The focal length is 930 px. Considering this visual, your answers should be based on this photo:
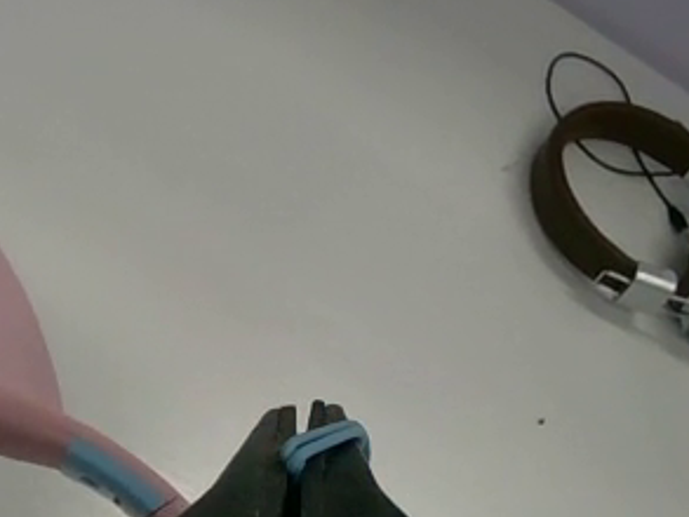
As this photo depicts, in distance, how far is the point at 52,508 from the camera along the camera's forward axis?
0.385m

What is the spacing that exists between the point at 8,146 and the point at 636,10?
18.72 inches

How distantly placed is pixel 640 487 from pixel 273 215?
0.253 meters

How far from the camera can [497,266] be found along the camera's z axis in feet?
1.826

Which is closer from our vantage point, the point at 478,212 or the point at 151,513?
the point at 151,513

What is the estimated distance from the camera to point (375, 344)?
0.492 m

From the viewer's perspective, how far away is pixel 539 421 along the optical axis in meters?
0.509

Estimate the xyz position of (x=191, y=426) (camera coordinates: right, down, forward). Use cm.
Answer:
(-7.1, 7.8, 42.8)

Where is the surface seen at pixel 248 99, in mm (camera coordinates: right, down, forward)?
(-56, -92, 547)

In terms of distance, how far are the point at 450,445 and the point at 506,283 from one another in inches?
4.68

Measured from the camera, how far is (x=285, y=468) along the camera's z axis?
112 mm

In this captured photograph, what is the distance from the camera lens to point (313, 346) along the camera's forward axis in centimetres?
47.6

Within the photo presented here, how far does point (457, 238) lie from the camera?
0.556 meters

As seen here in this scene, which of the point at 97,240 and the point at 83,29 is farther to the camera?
the point at 83,29

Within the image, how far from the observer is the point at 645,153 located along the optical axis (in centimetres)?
65.5

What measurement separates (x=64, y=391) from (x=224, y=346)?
3.19 inches

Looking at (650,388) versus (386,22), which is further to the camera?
(386,22)

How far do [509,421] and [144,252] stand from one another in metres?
0.213

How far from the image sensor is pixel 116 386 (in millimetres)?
424

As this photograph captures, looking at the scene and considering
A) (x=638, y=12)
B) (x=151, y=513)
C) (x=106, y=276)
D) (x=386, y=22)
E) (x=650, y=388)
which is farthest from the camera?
(x=638, y=12)

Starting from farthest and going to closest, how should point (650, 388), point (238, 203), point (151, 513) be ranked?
point (650, 388), point (238, 203), point (151, 513)

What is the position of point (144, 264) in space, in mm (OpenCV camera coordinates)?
(-99, 3, 463)

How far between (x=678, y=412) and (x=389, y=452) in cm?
19.9
